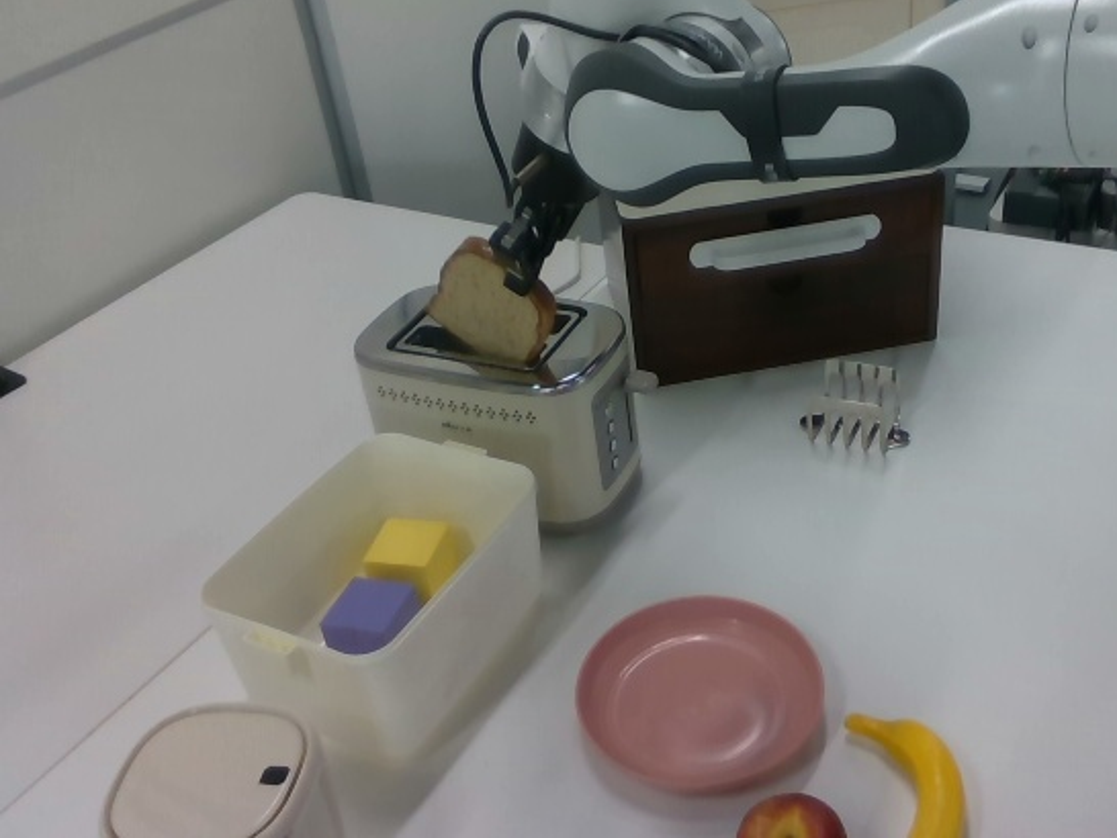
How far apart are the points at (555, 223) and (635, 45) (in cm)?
23.9
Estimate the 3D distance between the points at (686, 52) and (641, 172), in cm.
8.2
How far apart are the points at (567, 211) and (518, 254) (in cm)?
6.6
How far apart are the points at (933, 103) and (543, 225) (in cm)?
39.5
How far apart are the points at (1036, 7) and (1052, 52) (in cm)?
2.9
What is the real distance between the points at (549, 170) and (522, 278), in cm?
13.5
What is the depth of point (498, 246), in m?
0.971
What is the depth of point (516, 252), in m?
0.964
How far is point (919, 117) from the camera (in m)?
0.679
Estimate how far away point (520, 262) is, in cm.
98.7
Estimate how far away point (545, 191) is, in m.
0.948
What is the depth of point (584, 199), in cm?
96.0
